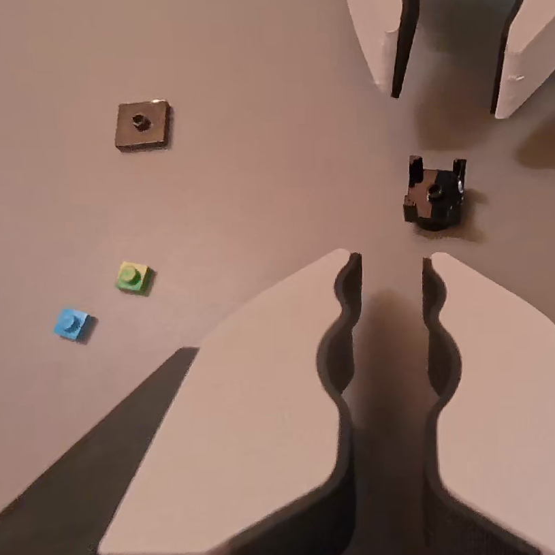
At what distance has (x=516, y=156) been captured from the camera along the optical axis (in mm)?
156

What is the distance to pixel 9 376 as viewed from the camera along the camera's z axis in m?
0.177

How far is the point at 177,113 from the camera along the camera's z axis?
195 millimetres

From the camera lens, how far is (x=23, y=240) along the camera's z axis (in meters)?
0.192

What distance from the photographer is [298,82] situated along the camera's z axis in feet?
0.614

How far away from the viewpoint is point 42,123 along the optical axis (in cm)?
20.8
